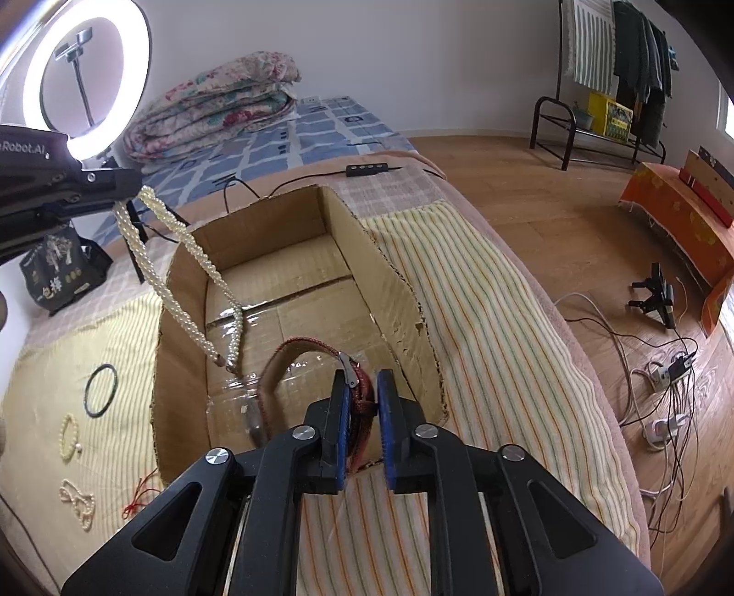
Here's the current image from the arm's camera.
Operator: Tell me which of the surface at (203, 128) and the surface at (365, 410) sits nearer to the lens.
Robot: The surface at (365, 410).
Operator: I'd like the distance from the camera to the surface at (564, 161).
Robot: 1.100 m.
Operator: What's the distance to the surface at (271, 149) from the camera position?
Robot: 0.658 m.
